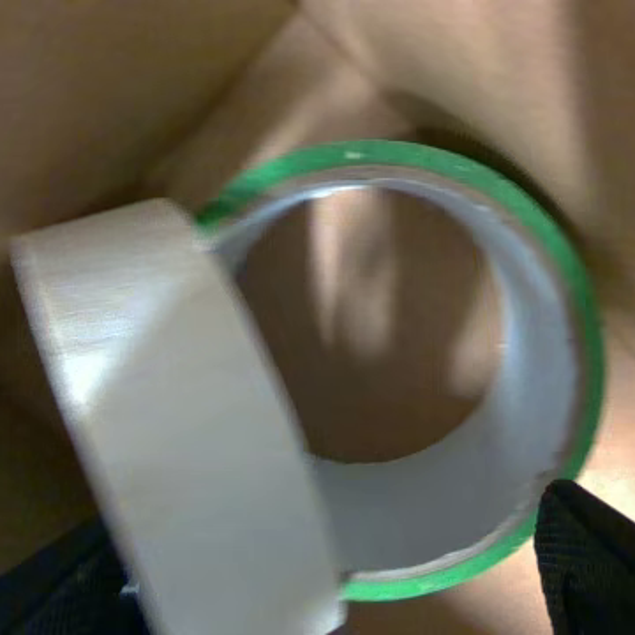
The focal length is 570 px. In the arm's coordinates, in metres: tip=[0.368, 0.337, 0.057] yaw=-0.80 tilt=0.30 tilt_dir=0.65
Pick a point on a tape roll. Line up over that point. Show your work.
Tape roll: pixel (433, 510)
Going straight down, the gripper lands at: (346, 406)
Gap right in the picture ≈ 0.019 m
Gap up in the picture ≈ -0.017 m
Picture right, in the arm's axes = (cos(yaw), sin(yaw)) = (cos(-0.80), sin(-0.80)) = (0.697, -0.717)
Picture up, in the arm's axes = (-sin(yaw), cos(yaw)) = (0.717, 0.697)
Move = gap right × picture right + gap up × picture up = 0.019 × (0.697, -0.717) + (-0.017) × (0.717, 0.697) = (0.001, -0.025) m
New position = tip + move = (0.368, 0.337) + (0.001, -0.025) = (0.369, 0.312) m
Distance to move = √(0.001² + (-0.025)²) = 0.025 m
Lined up before the move (within 0.02 m)? 0.025 ≥ 0.02, so no
